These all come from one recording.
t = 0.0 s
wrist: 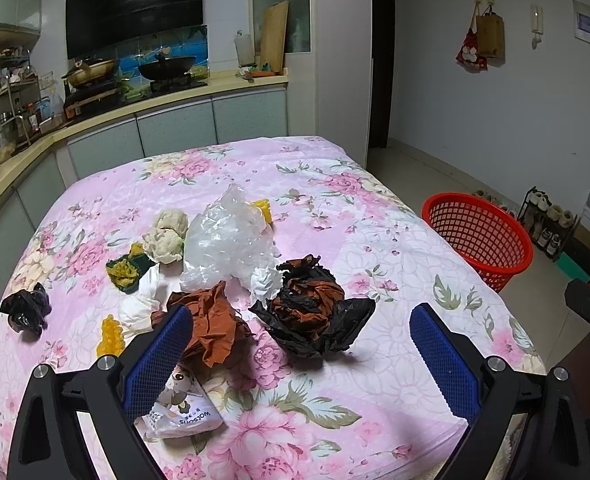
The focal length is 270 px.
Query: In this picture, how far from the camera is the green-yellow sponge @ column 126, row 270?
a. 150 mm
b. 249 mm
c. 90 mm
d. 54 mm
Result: b
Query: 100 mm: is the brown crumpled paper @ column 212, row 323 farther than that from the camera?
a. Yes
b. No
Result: a
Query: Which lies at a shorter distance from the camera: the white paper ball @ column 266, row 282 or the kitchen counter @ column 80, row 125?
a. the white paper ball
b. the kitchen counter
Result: a
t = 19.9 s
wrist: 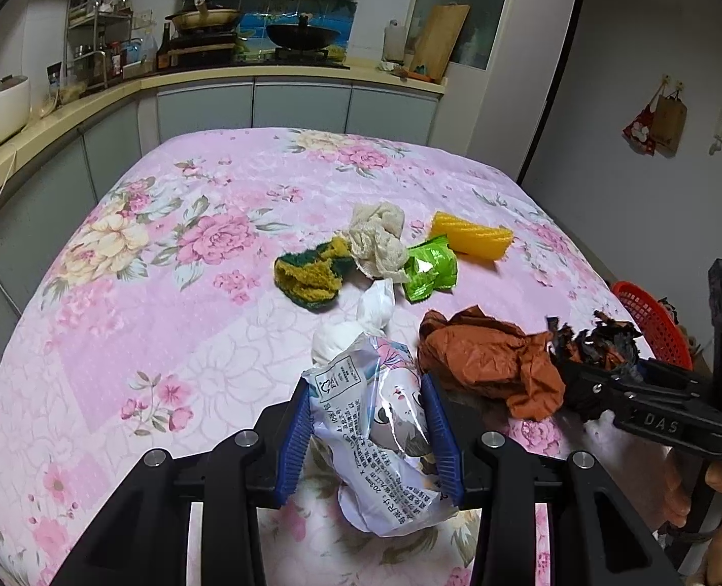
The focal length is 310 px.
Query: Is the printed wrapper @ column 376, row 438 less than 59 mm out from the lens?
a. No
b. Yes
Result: a
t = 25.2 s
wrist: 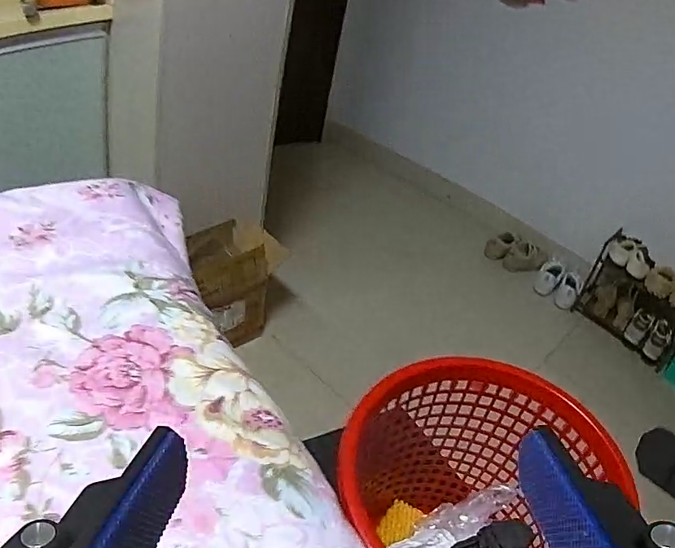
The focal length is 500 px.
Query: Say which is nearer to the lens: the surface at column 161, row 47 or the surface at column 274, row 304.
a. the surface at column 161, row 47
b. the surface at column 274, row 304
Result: a
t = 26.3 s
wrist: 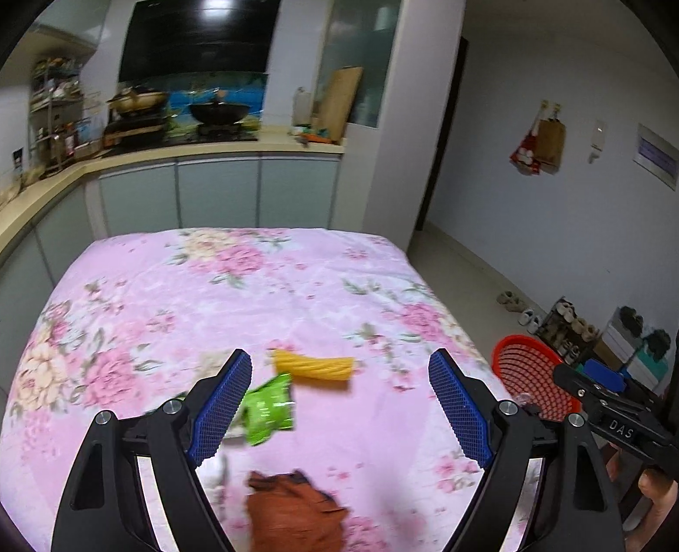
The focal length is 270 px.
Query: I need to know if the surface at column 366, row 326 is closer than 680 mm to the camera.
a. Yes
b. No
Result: a
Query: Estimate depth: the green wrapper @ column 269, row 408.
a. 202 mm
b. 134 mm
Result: a
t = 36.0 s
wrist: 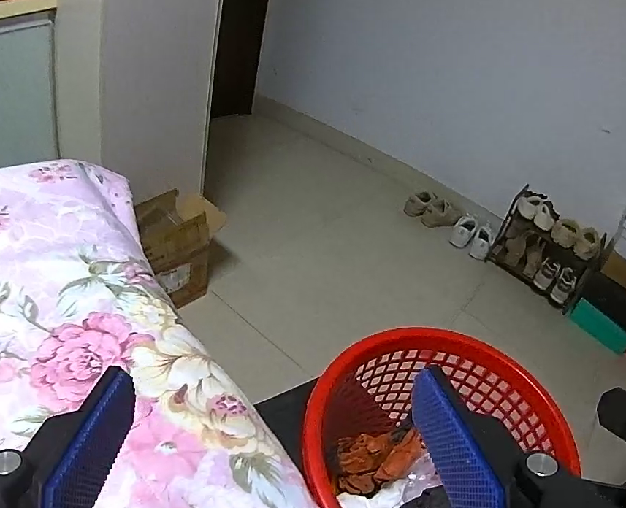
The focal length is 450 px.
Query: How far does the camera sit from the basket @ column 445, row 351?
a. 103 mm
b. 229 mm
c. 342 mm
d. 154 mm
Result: c
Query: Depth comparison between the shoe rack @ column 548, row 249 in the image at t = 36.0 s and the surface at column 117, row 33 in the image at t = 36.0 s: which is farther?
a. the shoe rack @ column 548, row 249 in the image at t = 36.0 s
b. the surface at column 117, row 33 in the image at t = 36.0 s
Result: a
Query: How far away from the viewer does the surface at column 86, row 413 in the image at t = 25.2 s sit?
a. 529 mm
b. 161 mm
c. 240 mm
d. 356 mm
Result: c
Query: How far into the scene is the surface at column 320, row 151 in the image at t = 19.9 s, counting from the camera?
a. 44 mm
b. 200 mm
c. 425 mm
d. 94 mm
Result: c
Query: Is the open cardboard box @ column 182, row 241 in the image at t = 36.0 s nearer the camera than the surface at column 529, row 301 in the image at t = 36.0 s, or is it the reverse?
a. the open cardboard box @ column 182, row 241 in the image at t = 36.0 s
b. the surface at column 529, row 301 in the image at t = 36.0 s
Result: a
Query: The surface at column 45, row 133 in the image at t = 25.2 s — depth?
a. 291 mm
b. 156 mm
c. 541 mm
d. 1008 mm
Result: d
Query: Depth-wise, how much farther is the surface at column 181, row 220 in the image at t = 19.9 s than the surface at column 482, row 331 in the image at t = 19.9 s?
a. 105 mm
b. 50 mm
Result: a
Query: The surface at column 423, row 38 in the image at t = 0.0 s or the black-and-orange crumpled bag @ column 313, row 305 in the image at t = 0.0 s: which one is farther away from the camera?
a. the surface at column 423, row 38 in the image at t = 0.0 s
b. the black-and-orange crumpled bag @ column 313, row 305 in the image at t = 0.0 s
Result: a
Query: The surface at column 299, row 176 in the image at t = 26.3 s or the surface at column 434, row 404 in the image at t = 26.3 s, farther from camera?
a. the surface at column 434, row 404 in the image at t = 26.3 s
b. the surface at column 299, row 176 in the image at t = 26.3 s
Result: b
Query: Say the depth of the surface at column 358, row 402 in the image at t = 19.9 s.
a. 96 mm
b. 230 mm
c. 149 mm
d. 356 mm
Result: a
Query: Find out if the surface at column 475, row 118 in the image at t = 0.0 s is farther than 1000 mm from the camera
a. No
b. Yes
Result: b
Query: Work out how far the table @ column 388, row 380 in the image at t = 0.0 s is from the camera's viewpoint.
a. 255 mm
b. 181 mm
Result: b
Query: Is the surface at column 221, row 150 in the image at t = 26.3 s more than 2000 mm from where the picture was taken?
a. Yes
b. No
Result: b
